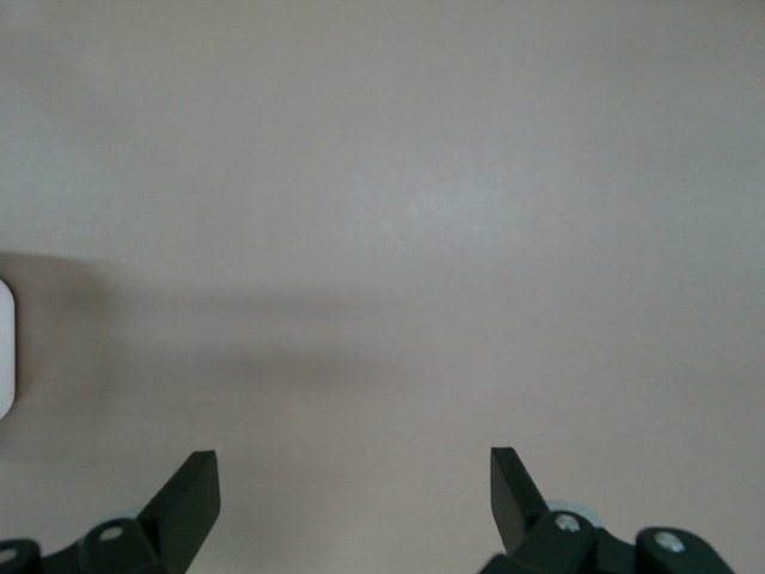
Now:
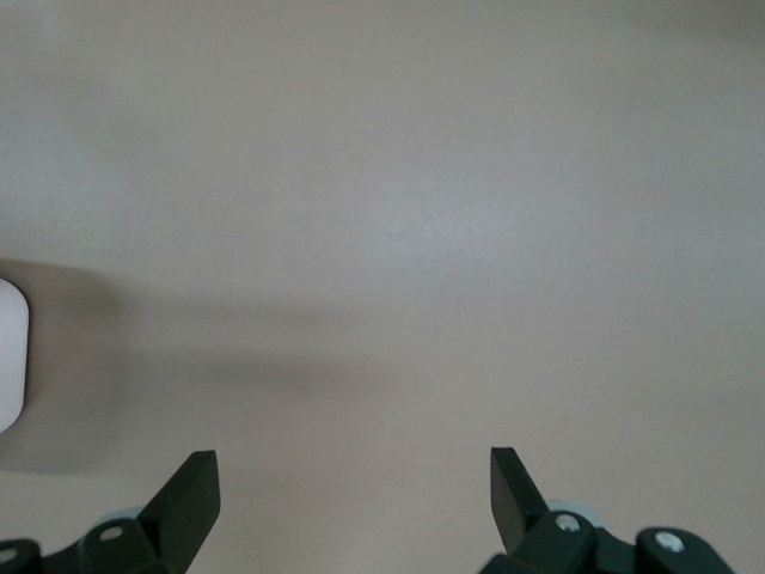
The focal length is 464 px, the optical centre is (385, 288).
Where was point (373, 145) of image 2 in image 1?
[354, 120]
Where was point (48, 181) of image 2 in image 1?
[25, 170]
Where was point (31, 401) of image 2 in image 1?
[22, 394]
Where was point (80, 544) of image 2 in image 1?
on the gripper
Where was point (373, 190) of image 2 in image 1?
[356, 167]
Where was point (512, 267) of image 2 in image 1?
[501, 240]
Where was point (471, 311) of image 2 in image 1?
[461, 286]
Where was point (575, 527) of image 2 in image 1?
on the gripper
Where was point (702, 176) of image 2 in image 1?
[693, 139]
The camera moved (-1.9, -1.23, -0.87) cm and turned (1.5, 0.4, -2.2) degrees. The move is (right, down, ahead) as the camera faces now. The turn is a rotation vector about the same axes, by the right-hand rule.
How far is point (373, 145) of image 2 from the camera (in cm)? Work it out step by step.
Match in image 1: (354, 120)
Lens distortion: small
Without the rotation = (354, 120) rotated by (-1.5, -0.4, 2.2) degrees = (357, 132)
Disparity in x = 357 - 373 = -16 px
Pixels from centre = 357 - 385 = -28 px
Depth = (focal length · move right - pixels from centre · move ahead) / disparity = (464 · (-1.9) - (-28) · (-0.87)) / (-16) = (-881.6 - 24.36) / (-16) = -905.96 / (-16) = 56.6 cm
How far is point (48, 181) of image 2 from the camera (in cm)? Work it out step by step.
Match in image 1: (25, 170)
Lens distortion: small
Without the rotation = (25, 170) rotated by (-1.5, -0.4, 2.2) degrees = (27, 169)
Disparity in x = 27 - 48 = -21 px
Pixels from centre = 27 - 385 = -358 px
Depth = (focal length · move right - pixels from centre · move ahead) / disparity = (464 · (-1.9) - (-358) · (-0.87)) / (-21) = (-881.6 - 311.46) / (-21) = -1193.06 / (-21) = 56.8 cm
